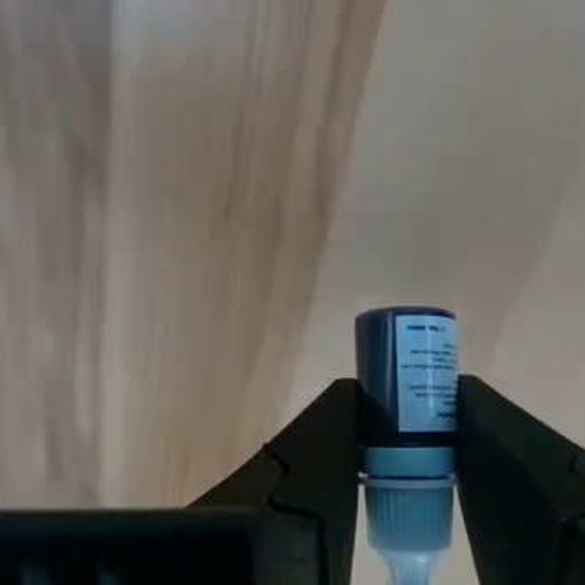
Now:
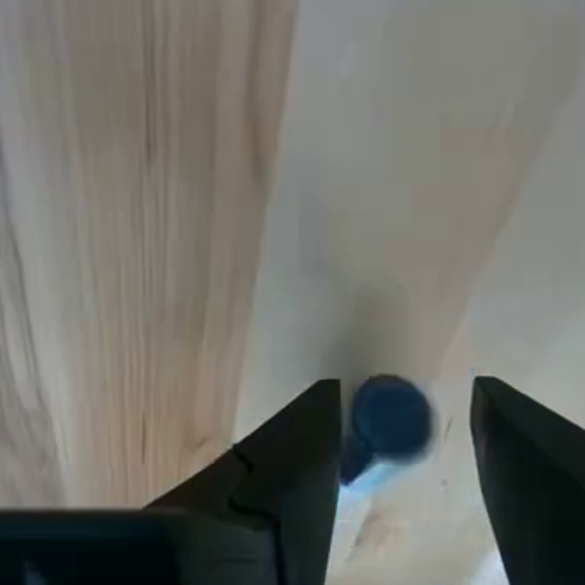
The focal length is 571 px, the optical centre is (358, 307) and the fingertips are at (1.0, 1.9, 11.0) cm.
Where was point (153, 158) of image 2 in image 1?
[232, 208]
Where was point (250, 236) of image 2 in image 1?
[308, 269]
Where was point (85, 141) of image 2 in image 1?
[176, 192]
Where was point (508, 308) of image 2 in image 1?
[533, 347]
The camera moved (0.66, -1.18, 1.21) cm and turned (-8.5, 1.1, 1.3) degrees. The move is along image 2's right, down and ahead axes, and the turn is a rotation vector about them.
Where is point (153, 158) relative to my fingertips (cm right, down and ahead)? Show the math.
Same point in image 1: (232, 208)
Lens distortion: small
Without the rotation = (232, 208) rotated by (8.5, -1.1, -1.3) degrees = (212, 120)
Parallax in x = 212 - 153 = 59 px
Pixels from centre = 212 - 358 = -146 px
Depth = (focal length · move right - pixels from centre · move ahead) / parallax = (571 · 0.66 - (-146) · 1.21) / 59 = (376.86 - (-176.66)) / 59 = 553.52 / 59 = 9.4 cm
Right of the camera = (x - centre x) · depth / focal length = (153 - 358) · 9.4 / 571 = -3.4 cm
Down from the camera = (y - centre y) · depth / focal length = (158 - 307) · 9.4 / 571 = -2.5 cm
Offset = (right, down, depth) - fingertips = (-3.4, -2.5, 9.4) - (1.0, 1.9, 11.0) = (-4.4, -4.4, -1.6) cm
Between the fingers? no
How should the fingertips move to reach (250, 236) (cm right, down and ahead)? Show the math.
Same point in image 1: (308, 269)
Lens distortion: small
Without the rotation = (308, 269) rotated by (8.5, -1.1, -1.3) degrees = (294, 184)
Parallax in y = 184 - 236 = -52 px
Pixels from centre = 184 - 307 = -123 px
Depth = (focal length · move down - pixels from centre · move ahead) / parallax = (571 · (-1.18) - (-123) · 1.21) / (-52) = (-673.78 - (-148.83)) / (-52) = -524.95 / (-52) = 10.1 cm
Right of the camera = (x - centre x) · depth / focal length = (250 - 358) · 10.1 / 571 = -1.9 cm
Down from the camera = (y - centre y) · depth / focal length = (236 - 307) · 10.1 / 571 = -1.3 cm
Offset = (right, down, depth) - fingertips = (-1.9, -1.3, 10.1) - (1.0, 1.9, 11.0) = (-2.9, -3.2, -0.9) cm
Between the fingers? no
